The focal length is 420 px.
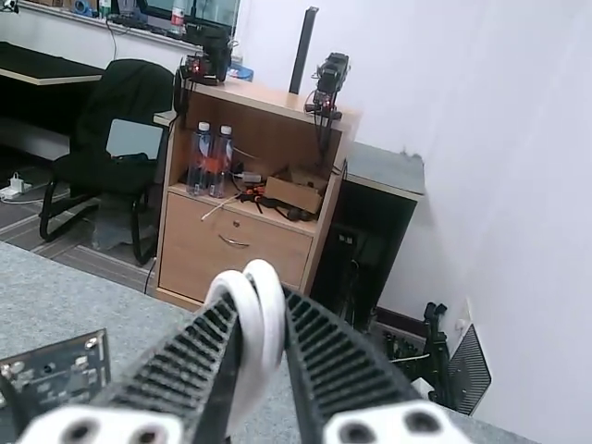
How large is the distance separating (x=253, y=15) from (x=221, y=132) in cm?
63.5

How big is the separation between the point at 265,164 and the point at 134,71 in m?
0.906

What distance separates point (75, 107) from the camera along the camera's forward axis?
2.157 meters

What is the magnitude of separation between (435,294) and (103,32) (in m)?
1.970

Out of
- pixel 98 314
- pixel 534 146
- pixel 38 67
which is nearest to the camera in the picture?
pixel 98 314

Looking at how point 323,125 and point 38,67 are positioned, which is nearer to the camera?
point 323,125

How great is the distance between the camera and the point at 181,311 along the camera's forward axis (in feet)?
2.069

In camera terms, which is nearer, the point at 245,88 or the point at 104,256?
the point at 245,88

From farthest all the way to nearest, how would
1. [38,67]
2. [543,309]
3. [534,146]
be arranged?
1. [38,67]
2. [534,146]
3. [543,309]

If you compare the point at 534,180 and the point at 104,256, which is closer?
the point at 534,180

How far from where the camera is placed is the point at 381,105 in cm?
162.8

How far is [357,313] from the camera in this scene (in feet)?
5.783

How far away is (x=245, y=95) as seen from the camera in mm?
1235

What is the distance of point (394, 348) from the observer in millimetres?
1744

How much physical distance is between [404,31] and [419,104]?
26.4 centimetres

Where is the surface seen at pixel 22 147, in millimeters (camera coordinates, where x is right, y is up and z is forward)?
(-1588, 425, 2364)

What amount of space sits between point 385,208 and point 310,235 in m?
0.371

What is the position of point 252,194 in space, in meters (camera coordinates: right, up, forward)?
(-0.173, 0.096, 1.431)

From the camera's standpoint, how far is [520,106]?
57.12 inches

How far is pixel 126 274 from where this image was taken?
6.071 ft

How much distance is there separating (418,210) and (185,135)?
959 mm

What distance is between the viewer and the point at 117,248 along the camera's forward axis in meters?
2.002

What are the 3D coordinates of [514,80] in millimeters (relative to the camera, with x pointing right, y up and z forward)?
(726, 489, 1436)
